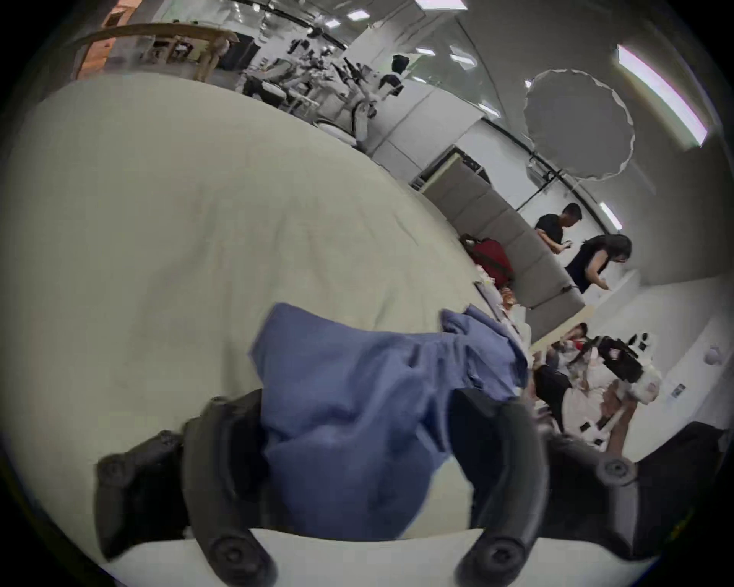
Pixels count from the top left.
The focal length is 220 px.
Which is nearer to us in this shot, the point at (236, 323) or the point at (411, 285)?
The point at (236, 323)
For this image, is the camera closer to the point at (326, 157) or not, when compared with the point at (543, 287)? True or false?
True
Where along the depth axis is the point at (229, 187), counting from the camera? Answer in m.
Approximately 0.172 m
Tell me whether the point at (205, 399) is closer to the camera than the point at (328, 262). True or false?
True
